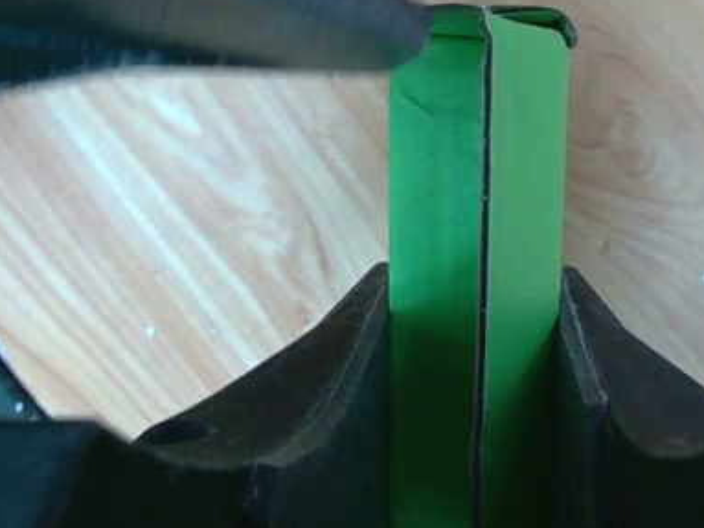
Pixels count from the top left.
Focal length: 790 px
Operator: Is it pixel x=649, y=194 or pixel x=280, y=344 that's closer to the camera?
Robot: pixel x=649, y=194
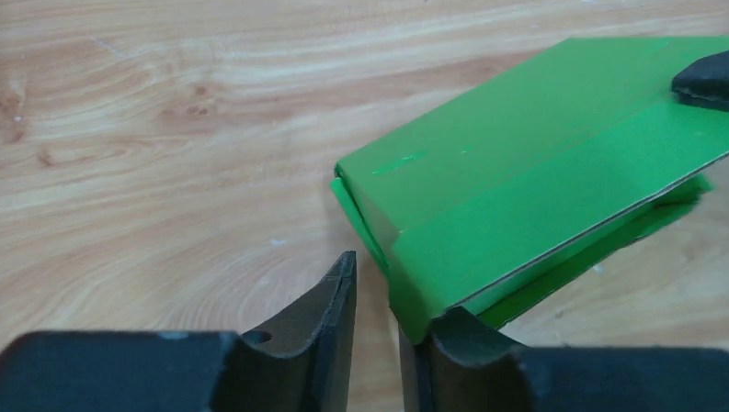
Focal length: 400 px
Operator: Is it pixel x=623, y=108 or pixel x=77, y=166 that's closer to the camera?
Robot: pixel x=623, y=108
